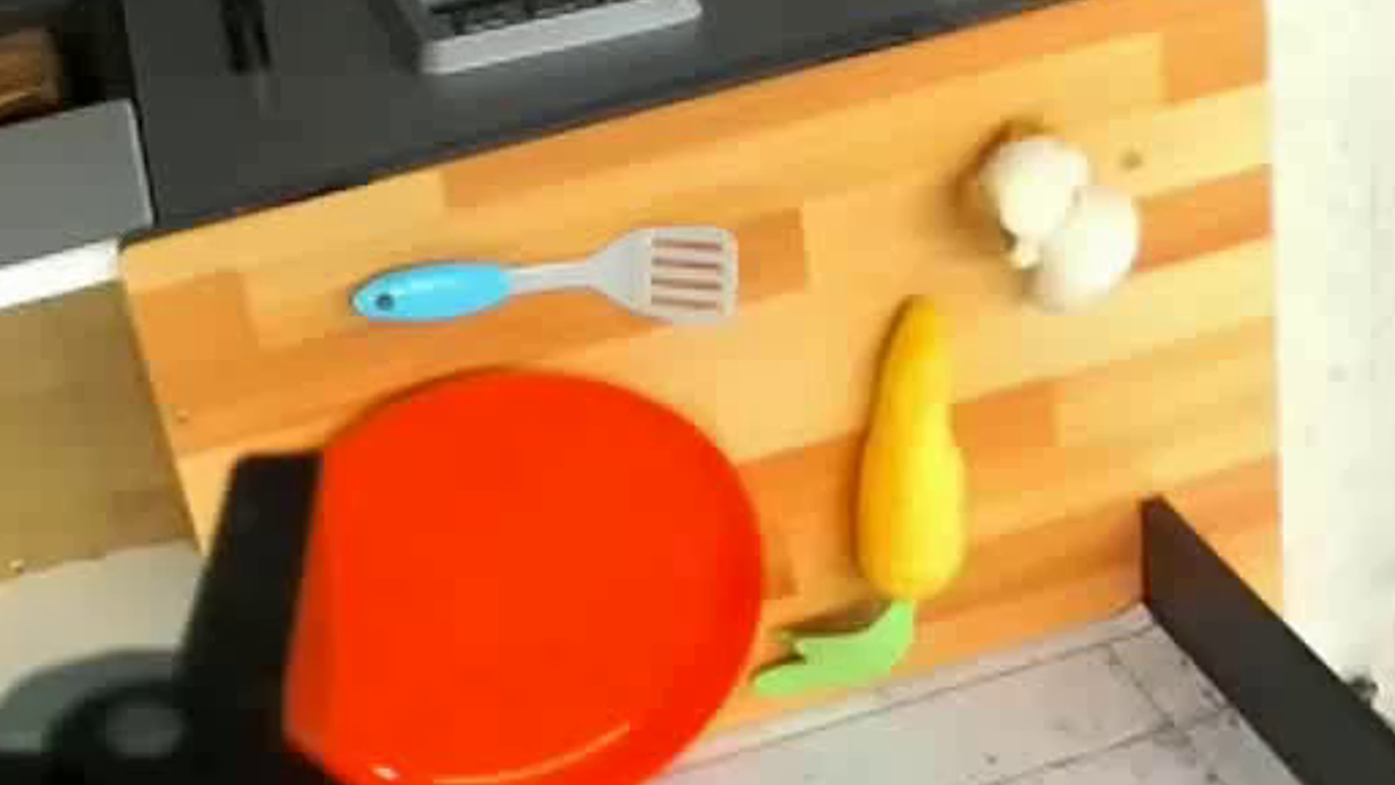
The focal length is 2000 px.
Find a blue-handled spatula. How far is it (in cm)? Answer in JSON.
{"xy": [546, 282], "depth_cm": 67.1}
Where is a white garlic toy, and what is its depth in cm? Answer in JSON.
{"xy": [1063, 216], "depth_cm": 70.8}
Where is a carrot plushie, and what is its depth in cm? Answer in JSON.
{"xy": [916, 472], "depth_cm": 73.0}
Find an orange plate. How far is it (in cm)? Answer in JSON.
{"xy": [546, 595], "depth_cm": 71.8}
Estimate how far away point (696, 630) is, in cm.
73.6
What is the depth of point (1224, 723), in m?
0.755
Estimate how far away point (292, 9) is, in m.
0.863
